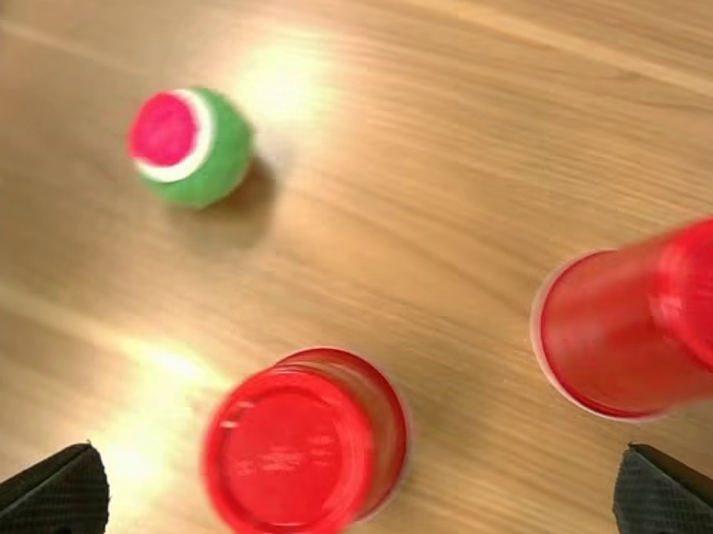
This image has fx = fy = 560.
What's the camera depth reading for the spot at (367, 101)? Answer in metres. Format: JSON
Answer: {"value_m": 0.348}
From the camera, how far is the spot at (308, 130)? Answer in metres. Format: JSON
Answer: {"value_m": 0.346}
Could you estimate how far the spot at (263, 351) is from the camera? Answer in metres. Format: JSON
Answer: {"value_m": 0.317}
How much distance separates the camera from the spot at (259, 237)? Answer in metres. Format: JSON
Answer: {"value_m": 0.332}
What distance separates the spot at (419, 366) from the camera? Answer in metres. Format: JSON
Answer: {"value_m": 0.310}
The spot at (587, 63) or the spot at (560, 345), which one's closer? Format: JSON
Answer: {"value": "spot at (560, 345)"}
